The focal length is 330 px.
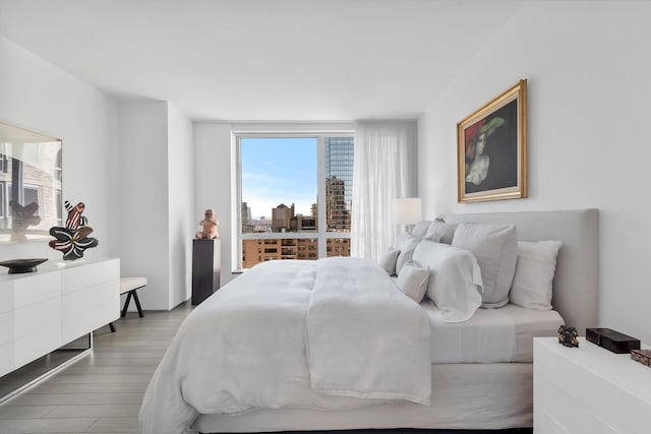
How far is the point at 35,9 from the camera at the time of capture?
2195 mm

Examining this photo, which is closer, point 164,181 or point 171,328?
point 171,328

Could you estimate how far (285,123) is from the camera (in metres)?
4.88

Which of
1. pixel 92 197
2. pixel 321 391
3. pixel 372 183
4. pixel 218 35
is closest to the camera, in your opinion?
pixel 321 391

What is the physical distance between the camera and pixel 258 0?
83.1 inches

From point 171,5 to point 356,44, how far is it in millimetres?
1342

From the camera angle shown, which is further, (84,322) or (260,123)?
(260,123)

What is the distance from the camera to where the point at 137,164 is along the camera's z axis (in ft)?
12.9

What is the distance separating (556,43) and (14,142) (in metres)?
3.82

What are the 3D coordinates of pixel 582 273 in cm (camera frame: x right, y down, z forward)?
(128, 28, 164)

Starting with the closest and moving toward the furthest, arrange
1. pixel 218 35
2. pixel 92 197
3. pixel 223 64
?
pixel 218 35 → pixel 223 64 → pixel 92 197

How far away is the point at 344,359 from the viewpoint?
155 centimetres

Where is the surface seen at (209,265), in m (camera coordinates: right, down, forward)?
(-1.49, 0.63, 4.23)

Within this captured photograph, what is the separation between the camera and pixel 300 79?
330 centimetres

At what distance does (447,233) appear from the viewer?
252 centimetres

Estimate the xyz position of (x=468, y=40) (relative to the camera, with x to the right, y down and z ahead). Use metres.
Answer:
(1.13, -1.40, 2.60)

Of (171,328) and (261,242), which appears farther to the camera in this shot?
(261,242)

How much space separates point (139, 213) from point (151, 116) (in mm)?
1174

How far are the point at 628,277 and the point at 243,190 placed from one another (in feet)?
15.0

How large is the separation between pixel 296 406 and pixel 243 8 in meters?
2.41

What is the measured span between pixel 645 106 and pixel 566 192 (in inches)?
22.5

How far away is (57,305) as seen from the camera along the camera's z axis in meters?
2.38

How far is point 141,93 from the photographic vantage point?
365cm
